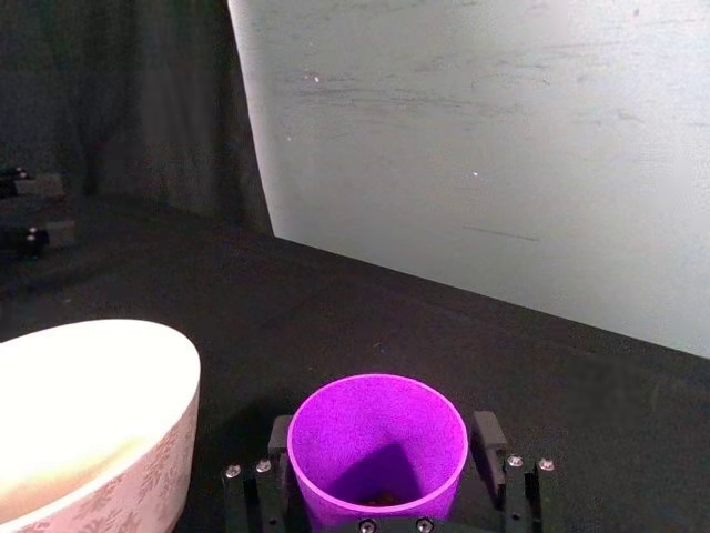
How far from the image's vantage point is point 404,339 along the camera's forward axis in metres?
0.360

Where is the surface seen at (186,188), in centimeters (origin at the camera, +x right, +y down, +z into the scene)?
(-35.1, -16.5, 91.3)

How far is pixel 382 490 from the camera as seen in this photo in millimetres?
170

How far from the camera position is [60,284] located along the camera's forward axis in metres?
0.476

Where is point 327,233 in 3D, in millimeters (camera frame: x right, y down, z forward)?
(-57, -72, 943)

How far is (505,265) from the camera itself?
28.31 inches

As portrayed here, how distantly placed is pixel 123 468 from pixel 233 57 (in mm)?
806

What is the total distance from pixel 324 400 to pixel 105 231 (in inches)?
22.75

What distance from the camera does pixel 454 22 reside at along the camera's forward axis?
0.625 meters

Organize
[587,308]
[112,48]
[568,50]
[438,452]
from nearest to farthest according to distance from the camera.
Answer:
[438,452], [568,50], [587,308], [112,48]

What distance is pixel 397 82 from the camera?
71.2cm

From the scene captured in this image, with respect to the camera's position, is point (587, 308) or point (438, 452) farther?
point (587, 308)

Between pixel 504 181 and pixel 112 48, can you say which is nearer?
pixel 504 181

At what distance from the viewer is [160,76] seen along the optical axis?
0.827m

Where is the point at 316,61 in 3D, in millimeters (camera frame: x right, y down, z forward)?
(-69, -375, 794)

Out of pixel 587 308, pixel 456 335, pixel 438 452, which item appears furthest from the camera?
pixel 587 308

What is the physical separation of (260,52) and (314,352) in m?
0.735

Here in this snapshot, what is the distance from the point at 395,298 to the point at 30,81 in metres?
0.713

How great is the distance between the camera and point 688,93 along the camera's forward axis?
501 mm

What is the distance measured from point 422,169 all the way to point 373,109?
0.448 feet

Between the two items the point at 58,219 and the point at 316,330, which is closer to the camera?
the point at 316,330

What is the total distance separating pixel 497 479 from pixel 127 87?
0.904 m

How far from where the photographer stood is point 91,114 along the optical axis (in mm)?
777
